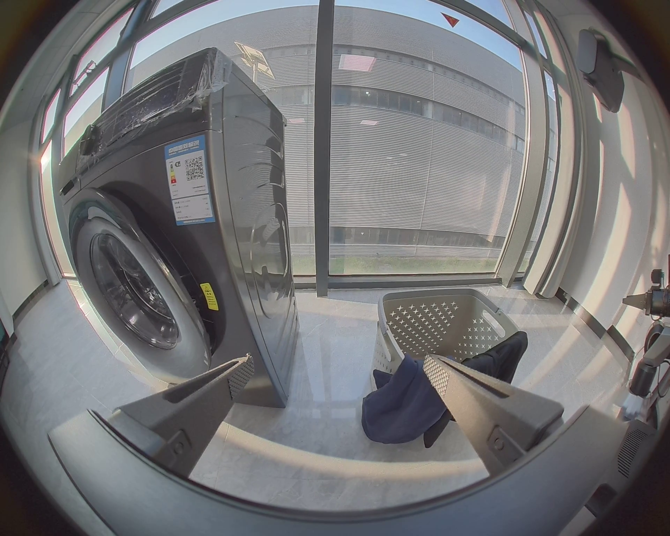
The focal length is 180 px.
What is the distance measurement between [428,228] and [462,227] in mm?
274

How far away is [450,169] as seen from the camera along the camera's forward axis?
88.2 centimetres

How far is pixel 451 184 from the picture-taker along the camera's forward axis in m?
0.925

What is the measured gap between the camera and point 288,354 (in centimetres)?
56.6

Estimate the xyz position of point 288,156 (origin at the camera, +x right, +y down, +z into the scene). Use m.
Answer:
(-0.235, -0.564, 0.817)

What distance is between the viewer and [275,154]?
0.405 meters

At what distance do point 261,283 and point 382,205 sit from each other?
849 millimetres

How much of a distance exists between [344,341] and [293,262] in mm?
579

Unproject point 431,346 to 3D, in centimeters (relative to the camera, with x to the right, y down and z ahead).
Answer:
(38.6, 31.3, 63.8)

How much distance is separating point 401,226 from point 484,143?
2.620 ft

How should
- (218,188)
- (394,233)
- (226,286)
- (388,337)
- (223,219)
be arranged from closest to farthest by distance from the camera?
(218,188), (223,219), (226,286), (388,337), (394,233)

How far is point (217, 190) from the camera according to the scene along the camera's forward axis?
19.1cm

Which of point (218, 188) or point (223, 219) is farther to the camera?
point (223, 219)

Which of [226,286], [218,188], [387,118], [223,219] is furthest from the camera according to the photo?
[387,118]

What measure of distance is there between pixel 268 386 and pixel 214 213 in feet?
1.397

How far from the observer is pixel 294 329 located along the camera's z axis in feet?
2.242

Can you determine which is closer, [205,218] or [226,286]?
[205,218]

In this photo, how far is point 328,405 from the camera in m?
0.515

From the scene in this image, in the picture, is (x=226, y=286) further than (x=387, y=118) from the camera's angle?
No

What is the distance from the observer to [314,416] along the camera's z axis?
47.9 cm

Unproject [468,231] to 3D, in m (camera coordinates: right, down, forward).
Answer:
(0.926, -0.256, 1.074)

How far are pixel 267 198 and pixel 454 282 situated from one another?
1.304m

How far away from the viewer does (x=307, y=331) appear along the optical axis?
2.682ft
